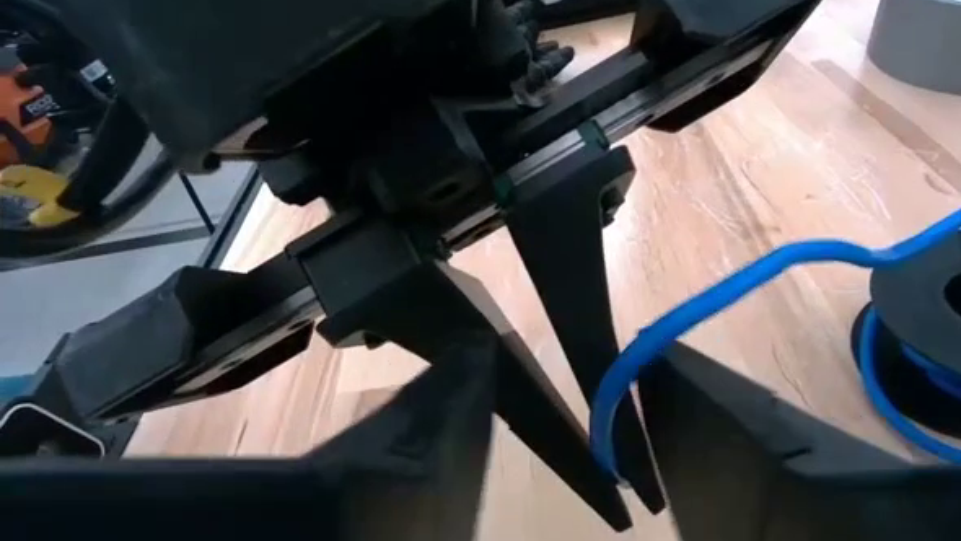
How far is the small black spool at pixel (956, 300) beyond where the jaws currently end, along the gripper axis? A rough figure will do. around 3 inches
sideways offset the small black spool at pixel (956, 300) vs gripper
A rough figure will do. right: 6 inches
